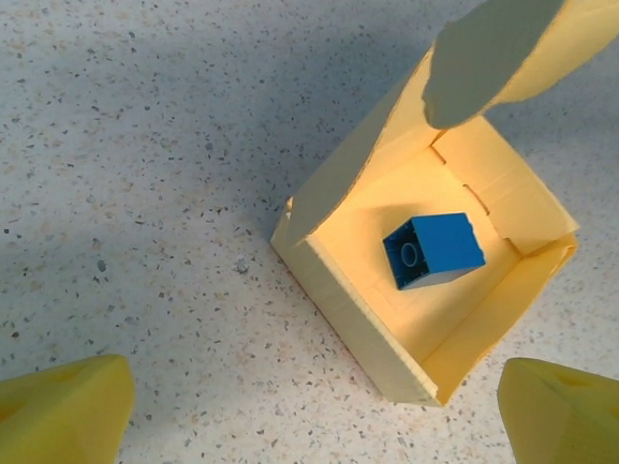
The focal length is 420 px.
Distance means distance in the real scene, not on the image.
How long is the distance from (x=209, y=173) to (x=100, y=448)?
6.39 inches

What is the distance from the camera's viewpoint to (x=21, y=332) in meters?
0.168

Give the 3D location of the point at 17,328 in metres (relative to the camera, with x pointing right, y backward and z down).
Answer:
(-0.118, -0.168, 0.039)

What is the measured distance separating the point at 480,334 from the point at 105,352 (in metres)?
0.176

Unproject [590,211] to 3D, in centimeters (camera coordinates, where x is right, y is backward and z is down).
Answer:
(22.6, -33.3, -1.6)

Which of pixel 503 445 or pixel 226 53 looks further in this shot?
pixel 226 53

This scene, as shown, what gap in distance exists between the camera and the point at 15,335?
16.6 centimetres

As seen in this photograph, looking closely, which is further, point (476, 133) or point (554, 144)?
point (554, 144)

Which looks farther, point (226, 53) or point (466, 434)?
point (226, 53)

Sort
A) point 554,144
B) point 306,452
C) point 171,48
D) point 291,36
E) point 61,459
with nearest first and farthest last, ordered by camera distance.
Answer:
point 61,459 < point 306,452 < point 171,48 < point 291,36 < point 554,144

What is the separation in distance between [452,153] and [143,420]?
237mm

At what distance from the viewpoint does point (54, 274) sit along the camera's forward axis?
18.0 centimetres

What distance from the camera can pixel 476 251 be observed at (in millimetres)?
229

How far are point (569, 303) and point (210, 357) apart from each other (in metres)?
0.242

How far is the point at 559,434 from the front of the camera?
7.3 cm

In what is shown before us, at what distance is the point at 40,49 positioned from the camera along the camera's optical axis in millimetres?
217

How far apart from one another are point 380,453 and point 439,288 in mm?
97

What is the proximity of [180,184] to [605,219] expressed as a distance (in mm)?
331

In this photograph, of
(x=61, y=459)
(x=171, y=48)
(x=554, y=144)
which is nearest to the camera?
(x=61, y=459)

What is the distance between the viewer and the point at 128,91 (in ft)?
0.743

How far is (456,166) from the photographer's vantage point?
0.929 ft

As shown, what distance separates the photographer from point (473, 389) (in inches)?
9.11

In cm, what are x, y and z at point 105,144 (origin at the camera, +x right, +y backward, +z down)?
(-10.4, -21.1, -4.5)
